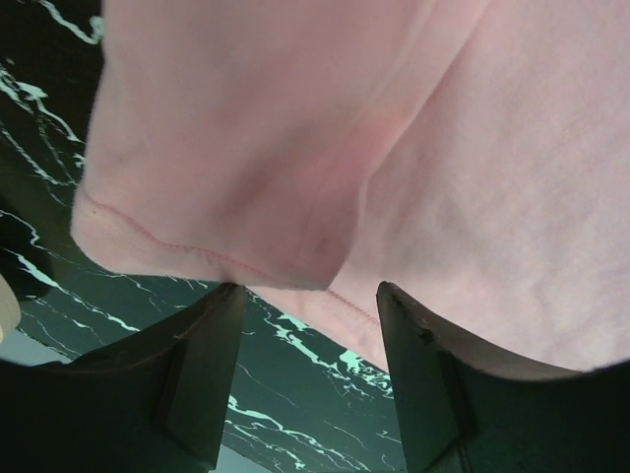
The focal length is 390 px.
Looking at this photo, what's the depth of the spot at pixel [530, 28]? A rough figure will do. Answer in a sentence.
I'd estimate 9 cm.
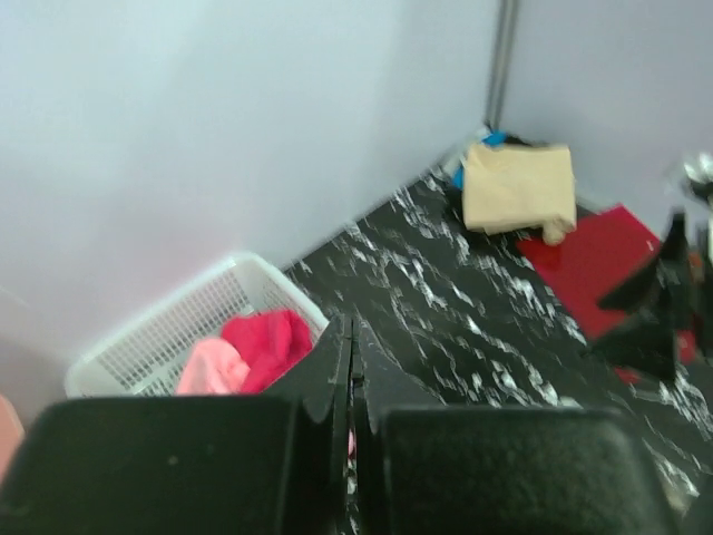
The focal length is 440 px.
Looking at this photo, what's the depth of the spot at pixel [370, 376]? A rough figure will do. Answer in a sentence.
I'd estimate 9 cm.
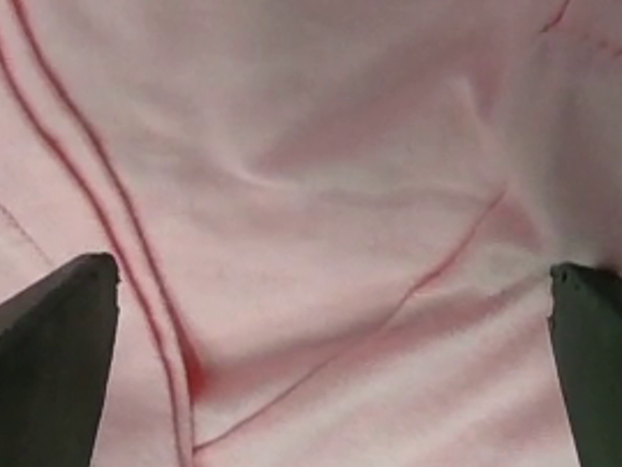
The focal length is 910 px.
Looking at this photo, what's the depth of the spot at pixel [93, 199]? A rough figure will do. Answer in a sentence.
I'd estimate 17 cm.
